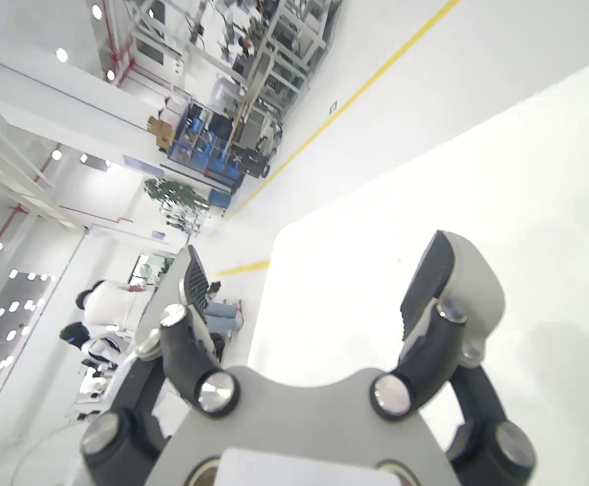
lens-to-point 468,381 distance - 73 mm.
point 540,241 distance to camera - 217 mm.
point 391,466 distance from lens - 49 mm.
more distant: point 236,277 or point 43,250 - Point 43,250.
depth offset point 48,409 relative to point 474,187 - 5014 mm.
